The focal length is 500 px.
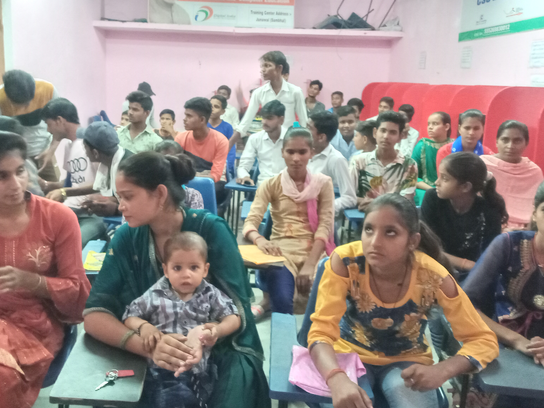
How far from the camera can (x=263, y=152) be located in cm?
421

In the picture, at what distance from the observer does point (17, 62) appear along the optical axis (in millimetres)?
5283

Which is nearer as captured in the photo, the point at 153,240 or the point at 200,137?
the point at 153,240

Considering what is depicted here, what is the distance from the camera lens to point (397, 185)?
3.46 metres

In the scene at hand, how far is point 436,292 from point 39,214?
136 centimetres

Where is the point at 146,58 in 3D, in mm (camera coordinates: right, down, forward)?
(-2278, -2643, 8892)

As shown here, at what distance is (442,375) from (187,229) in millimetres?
895

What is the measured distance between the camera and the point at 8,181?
5.40 ft

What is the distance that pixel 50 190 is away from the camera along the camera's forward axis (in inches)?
133

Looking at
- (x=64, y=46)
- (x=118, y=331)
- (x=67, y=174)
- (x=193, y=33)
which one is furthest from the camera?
(x=193, y=33)

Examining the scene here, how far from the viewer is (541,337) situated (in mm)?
1722

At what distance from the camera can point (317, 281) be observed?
1.68m

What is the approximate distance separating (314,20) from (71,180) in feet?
22.4

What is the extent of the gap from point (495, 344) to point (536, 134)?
2.35m

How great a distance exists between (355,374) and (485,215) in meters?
1.35

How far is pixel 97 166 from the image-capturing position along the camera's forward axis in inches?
126

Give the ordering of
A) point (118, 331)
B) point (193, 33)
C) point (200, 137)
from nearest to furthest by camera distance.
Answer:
point (118, 331)
point (200, 137)
point (193, 33)

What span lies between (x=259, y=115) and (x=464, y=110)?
2.44 metres

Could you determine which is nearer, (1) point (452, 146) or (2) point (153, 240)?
(2) point (153, 240)

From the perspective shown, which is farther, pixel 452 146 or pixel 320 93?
pixel 320 93

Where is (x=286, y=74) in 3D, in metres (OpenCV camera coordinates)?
(0.16, -1.47, 5.65)

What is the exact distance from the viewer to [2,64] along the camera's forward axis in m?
5.08

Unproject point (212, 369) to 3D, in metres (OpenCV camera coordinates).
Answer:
(-0.18, 0.51, 1.53)
